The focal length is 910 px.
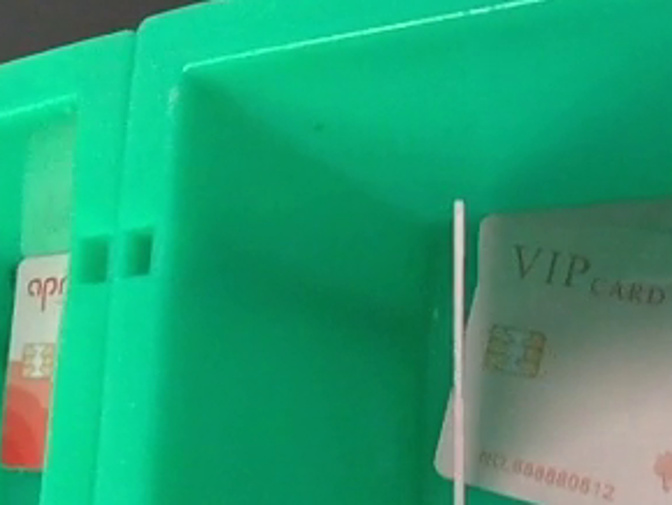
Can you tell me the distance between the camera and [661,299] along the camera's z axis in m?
0.159

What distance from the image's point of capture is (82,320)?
0.129m

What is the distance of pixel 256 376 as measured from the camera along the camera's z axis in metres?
0.136

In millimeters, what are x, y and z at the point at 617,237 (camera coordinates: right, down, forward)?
(53, -3, 166)

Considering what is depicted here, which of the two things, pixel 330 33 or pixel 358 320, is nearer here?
pixel 330 33

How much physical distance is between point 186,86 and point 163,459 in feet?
0.169

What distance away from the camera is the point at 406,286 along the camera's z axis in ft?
0.576

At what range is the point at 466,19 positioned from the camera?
11.3cm

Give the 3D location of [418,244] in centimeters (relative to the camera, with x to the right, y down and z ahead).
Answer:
(1.6, -0.1, 18.0)

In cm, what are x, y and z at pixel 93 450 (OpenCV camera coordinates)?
(-3.2, 2.7, 12.3)

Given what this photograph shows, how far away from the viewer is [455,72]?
0.416 feet

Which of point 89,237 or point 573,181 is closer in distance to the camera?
point 89,237

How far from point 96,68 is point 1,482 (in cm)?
13.8

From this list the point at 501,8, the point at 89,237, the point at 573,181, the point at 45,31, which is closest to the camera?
the point at 501,8

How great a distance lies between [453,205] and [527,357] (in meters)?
0.032

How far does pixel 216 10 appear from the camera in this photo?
0.131 meters

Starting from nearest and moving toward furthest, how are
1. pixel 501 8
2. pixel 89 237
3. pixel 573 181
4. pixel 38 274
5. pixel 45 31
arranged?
1. pixel 501 8
2. pixel 89 237
3. pixel 573 181
4. pixel 38 274
5. pixel 45 31

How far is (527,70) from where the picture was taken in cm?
12.5

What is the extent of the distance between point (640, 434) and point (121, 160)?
3.86 inches

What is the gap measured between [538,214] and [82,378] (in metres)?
0.092

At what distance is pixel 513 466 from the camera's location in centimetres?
16.6

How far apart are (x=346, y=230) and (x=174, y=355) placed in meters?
0.047
